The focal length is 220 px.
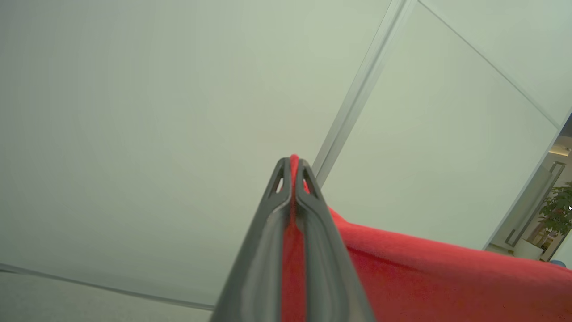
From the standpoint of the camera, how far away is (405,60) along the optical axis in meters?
0.55

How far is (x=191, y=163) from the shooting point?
1.828 ft

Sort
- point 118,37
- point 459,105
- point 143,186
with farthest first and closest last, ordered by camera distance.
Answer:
point 459,105 → point 143,186 → point 118,37

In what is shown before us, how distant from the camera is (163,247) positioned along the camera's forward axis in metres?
0.58

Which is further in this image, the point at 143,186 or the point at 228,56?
the point at 143,186

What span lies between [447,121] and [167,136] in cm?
77.0

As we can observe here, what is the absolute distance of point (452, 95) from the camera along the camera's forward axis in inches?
24.00

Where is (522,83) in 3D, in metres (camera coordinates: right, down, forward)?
(0.742, -0.217, 0.645)

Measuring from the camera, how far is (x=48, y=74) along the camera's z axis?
0.45 metres

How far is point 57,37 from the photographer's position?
43.7cm

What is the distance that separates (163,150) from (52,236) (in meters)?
0.35

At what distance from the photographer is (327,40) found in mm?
501

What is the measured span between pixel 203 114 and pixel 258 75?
0.16m

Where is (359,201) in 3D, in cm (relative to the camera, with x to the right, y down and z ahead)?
(21.9, 14.3, 64.5)

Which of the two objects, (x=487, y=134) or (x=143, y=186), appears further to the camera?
(x=487, y=134)

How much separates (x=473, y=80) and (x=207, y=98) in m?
0.74

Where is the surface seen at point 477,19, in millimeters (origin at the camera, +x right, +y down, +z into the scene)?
(514, -358, 557)

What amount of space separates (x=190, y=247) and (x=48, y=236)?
342 millimetres

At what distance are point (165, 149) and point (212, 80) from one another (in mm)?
208

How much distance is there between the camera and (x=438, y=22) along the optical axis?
53.2cm

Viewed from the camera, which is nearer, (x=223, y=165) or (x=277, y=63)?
(x=277, y=63)

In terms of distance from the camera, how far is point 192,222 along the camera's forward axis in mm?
589

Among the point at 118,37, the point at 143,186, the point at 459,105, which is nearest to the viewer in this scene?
the point at 118,37
